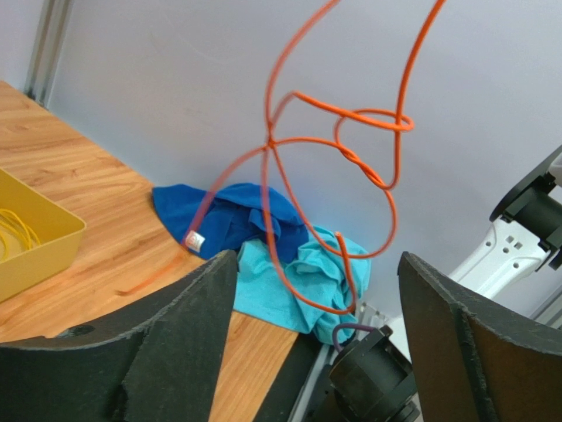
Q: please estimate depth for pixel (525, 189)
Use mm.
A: I'd estimate 399 mm.
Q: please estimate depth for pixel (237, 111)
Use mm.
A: I'd estimate 686 mm.
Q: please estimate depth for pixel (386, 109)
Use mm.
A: I'd estimate 595 mm.
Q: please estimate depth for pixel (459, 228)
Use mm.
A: I'd estimate 600 mm.
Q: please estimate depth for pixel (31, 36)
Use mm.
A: I'd estimate 747 mm.
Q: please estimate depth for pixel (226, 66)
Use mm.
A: I'd estimate 672 mm.
